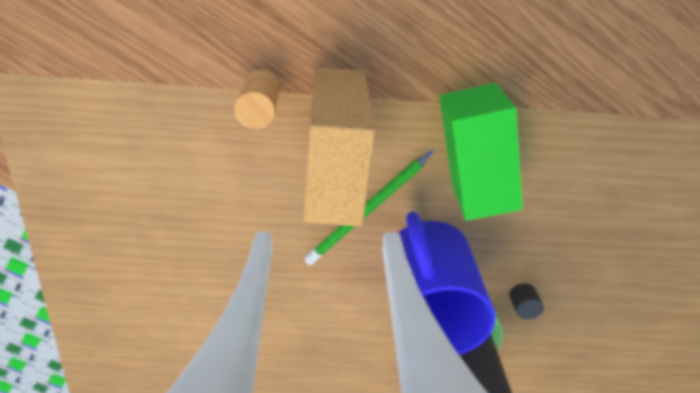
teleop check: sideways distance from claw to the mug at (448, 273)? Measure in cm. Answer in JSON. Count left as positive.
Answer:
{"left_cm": -8.8}
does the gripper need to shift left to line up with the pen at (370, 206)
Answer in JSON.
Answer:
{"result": false}
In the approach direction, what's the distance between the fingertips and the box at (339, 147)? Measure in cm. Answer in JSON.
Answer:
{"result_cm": 11.0}
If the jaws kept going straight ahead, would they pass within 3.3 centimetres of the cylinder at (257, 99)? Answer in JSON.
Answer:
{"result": false}
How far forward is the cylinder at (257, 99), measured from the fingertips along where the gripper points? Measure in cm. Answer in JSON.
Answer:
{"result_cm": 16.3}
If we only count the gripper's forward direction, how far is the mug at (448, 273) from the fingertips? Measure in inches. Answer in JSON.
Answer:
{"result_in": 5.7}
